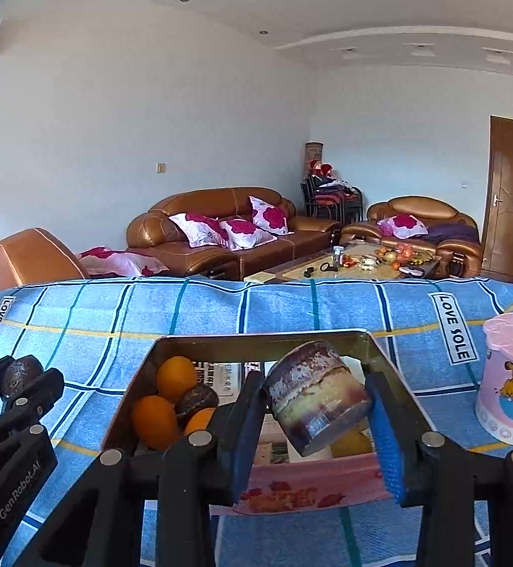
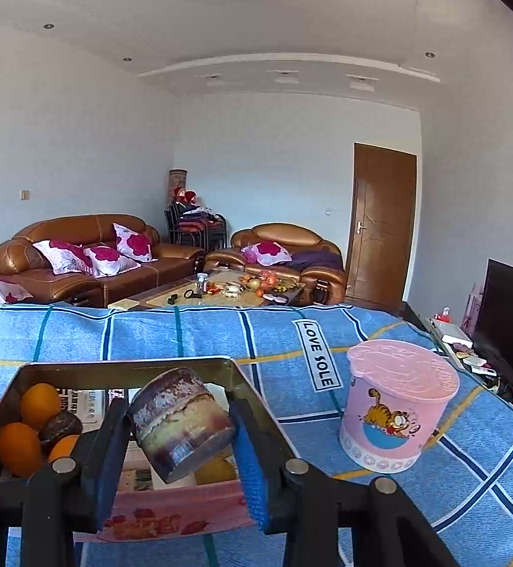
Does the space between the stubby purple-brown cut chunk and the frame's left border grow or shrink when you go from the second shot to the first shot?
grow
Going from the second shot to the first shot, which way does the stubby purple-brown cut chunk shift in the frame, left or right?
right
